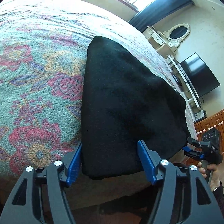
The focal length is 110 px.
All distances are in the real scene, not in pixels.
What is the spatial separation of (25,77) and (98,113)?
0.387 feet

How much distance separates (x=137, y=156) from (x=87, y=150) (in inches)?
2.12

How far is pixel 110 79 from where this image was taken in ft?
0.47

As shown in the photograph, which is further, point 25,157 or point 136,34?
point 136,34

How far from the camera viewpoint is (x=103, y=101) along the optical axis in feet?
0.40

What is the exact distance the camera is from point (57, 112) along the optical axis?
0.391 ft

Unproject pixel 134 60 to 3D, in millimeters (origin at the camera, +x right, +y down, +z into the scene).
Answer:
(47, -108, 198)

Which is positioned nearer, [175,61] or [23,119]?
[23,119]

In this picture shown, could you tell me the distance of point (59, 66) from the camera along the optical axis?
149 mm

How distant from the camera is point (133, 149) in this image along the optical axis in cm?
11.0

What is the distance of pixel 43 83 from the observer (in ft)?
0.40

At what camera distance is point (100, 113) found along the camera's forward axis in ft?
0.37

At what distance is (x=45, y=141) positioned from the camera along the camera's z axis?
0.312 feet

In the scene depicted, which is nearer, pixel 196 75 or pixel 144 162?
pixel 144 162

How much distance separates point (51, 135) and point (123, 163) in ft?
0.27

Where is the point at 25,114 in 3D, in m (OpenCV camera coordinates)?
(-0.098, 0.002, 0.091)

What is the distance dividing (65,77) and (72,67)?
1.21 inches
